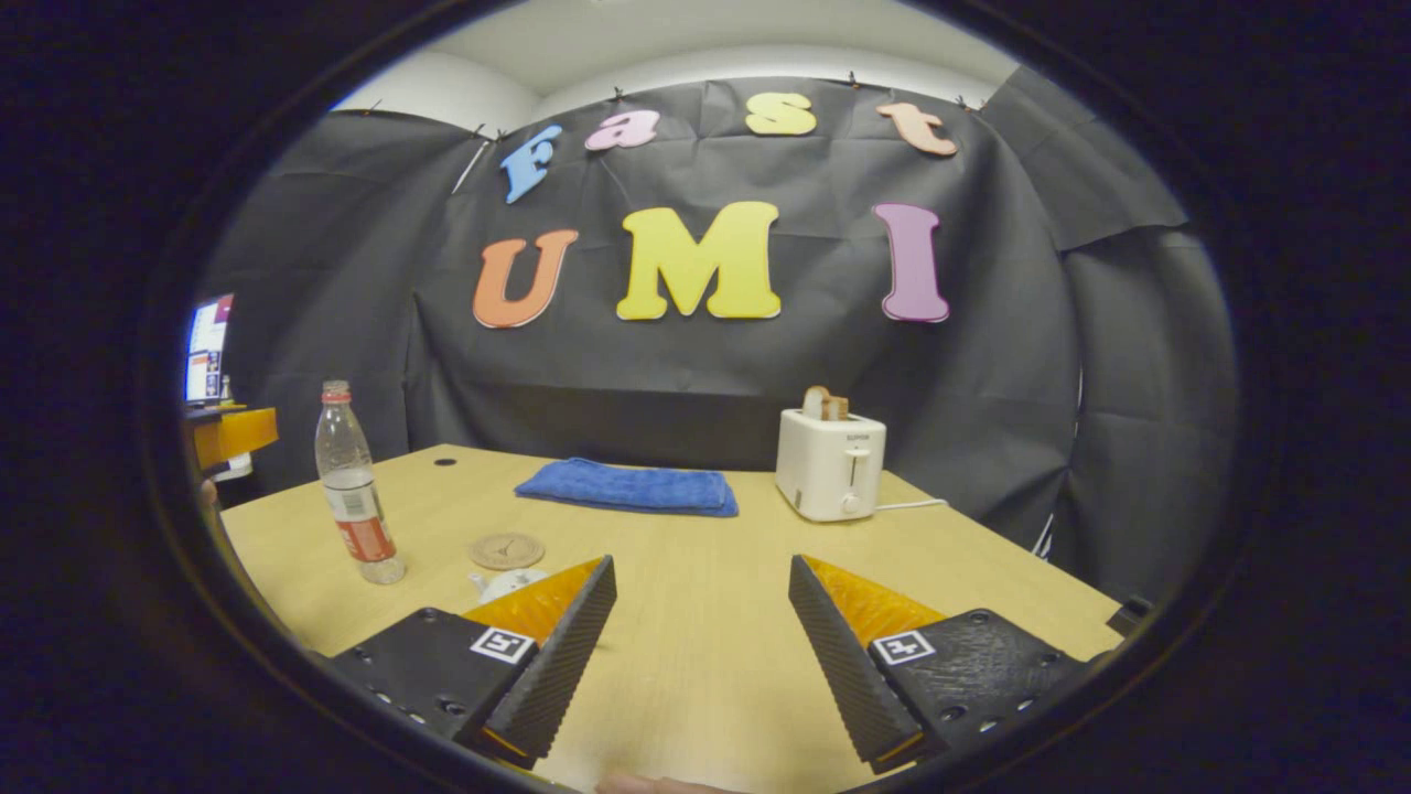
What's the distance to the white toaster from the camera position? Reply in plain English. 46.9cm, roughly.
